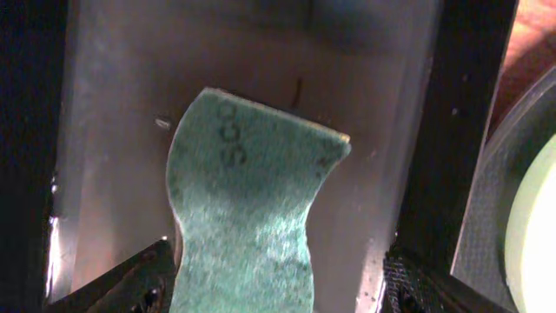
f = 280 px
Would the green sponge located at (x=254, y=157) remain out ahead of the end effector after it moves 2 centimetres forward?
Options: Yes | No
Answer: Yes
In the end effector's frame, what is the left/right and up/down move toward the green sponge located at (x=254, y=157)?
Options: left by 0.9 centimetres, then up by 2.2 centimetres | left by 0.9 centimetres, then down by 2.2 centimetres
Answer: left by 0.9 centimetres, then up by 2.2 centimetres
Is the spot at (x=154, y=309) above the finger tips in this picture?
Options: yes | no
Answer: no
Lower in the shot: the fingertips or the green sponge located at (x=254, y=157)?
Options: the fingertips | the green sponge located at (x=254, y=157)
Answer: the fingertips
